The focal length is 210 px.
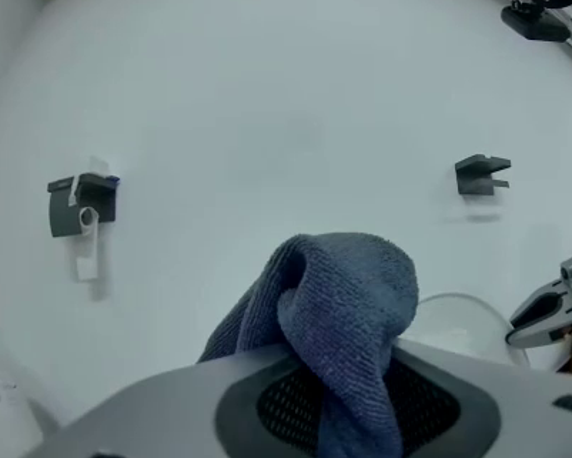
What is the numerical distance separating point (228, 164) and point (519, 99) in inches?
48.45

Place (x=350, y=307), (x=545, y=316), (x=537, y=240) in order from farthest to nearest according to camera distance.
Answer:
(x=537, y=240) → (x=545, y=316) → (x=350, y=307)

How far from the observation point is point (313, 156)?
20.29 inches

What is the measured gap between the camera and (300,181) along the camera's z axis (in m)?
0.51

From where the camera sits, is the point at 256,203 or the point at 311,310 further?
the point at 256,203

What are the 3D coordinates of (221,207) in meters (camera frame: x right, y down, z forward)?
(-0.149, -0.049, 0.512)

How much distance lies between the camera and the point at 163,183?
521 mm

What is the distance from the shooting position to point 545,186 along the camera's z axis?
477 millimetres

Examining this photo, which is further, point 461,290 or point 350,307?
point 461,290

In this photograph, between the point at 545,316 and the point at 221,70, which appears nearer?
the point at 545,316

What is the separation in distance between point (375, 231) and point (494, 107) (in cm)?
74.0

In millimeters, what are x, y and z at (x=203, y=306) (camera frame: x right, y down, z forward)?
(-198, 175, 498)

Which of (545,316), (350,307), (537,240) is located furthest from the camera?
(537,240)

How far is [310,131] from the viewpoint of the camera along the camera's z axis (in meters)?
0.52

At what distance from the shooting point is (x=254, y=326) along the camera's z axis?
0.308 ft

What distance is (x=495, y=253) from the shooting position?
0.47 metres

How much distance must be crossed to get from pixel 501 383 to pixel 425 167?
612 millimetres

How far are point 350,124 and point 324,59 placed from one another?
9.21 inches

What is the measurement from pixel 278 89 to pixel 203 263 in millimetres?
473

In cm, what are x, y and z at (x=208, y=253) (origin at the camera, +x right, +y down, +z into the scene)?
(-17.8, 5.4, 50.6)

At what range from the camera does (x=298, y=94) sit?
0.53 metres

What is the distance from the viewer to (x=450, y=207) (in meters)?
0.49

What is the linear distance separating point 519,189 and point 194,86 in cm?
112.8
